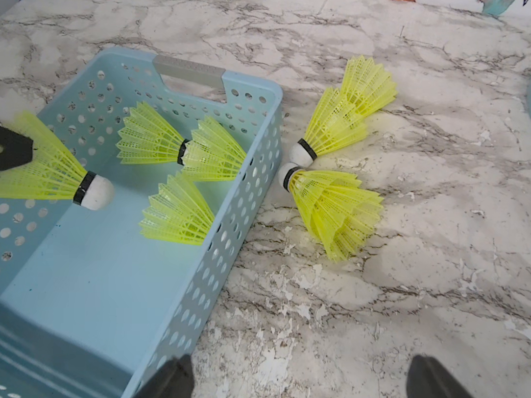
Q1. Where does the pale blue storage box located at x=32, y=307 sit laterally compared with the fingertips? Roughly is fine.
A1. left by 9 in

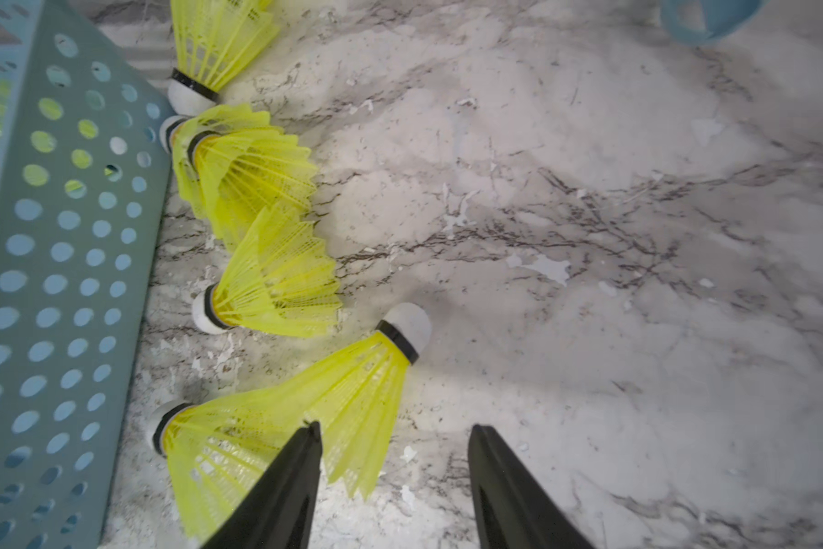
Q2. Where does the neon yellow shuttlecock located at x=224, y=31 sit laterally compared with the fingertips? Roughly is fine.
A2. left by 4 in

